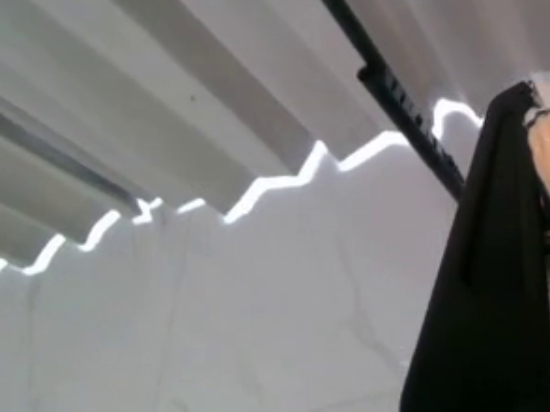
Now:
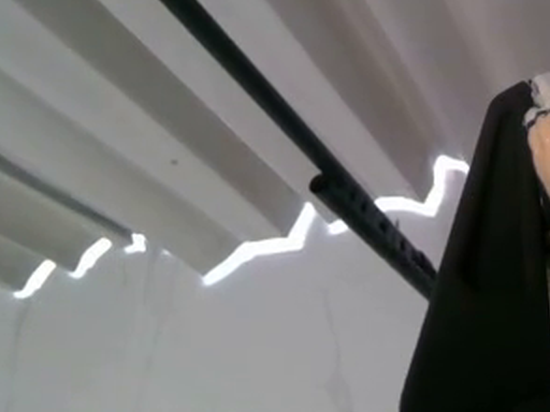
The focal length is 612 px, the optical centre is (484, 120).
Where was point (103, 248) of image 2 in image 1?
[112, 220]
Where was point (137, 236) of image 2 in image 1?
[145, 205]
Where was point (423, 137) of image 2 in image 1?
[423, 80]
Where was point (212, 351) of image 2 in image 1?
[232, 301]
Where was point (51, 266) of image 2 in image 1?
[61, 240]
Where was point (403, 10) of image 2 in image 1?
out of view
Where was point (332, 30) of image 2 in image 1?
out of view
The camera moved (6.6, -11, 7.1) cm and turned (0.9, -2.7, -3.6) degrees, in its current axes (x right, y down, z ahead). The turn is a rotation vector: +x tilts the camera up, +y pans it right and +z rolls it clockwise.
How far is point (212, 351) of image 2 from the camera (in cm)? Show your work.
Match in image 1: (232, 301)
Lens distortion: small
With the camera's turn undone = (232, 301) rotated by (-0.9, 2.7, 3.6) degrees = (253, 293)
Parallax in y = 293 - 351 = -58 px
Pixels from centre = 293 - 120 = 173 px
Depth = (focal length × move down - pixels from centre × move ahead) / parallax = (612 × (-11) - 173 × 7.1) / (-58) = (-6732 - 1228.3) / (-58) = -7960.3 / (-58) = 137.2 cm
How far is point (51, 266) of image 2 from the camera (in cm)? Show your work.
Match in image 1: (61, 240)
Lens distortion: small
With the camera's turn undone = (61, 240) rotated by (-0.9, 2.7, 3.6) degrees = (94, 221)
Parallax in y = 221 - 266 = -45 px
Pixels from centre = 221 - 120 = 101 px
Depth = (focal length × move down - pixels from centre × move ahead) / parallax = (612 × (-11) - 101 × 7.1) / (-45) = (-6732 - 717.1) / (-45) = -7449.1 / (-45) = 165.5 cm
